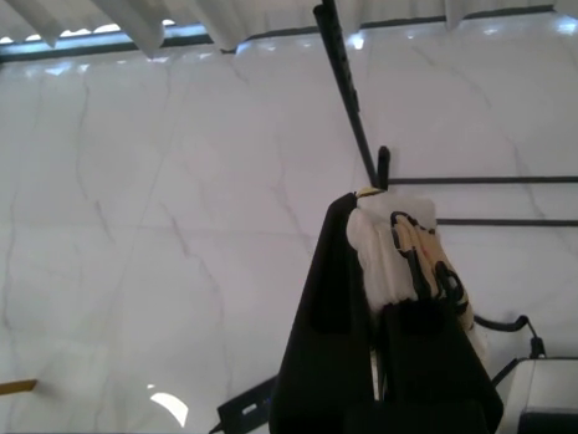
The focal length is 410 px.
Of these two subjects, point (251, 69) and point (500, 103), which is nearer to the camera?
point (500, 103)

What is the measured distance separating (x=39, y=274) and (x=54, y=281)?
0.288ft

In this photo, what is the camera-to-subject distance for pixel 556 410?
28.54 inches

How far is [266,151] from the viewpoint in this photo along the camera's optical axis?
5.028 ft

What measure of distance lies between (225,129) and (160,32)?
641 millimetres

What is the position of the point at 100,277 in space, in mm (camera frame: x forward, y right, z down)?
(1523, -678, 221)

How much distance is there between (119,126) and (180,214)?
59.1 cm

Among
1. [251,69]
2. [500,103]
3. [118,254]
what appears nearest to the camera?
[500,103]

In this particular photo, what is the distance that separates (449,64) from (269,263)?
3.187 feet

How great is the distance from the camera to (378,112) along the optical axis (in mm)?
1451

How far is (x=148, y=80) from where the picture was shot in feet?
6.228

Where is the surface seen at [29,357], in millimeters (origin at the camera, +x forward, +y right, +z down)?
(1474, -895, 488)

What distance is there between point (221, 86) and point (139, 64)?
49.8cm

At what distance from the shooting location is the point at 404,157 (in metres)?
1.343

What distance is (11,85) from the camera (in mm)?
2195

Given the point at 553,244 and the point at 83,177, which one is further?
the point at 83,177

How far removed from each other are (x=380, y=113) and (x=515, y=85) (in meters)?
0.466

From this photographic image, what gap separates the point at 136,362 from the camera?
1.338m

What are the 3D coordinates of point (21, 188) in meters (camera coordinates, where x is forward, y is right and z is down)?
(1.849, -1.150, -0.123)

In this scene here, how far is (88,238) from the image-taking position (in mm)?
1619

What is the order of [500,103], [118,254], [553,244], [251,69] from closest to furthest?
1. [553,244]
2. [500,103]
3. [118,254]
4. [251,69]

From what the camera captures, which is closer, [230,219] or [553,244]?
[553,244]

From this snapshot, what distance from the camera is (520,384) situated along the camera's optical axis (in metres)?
0.762
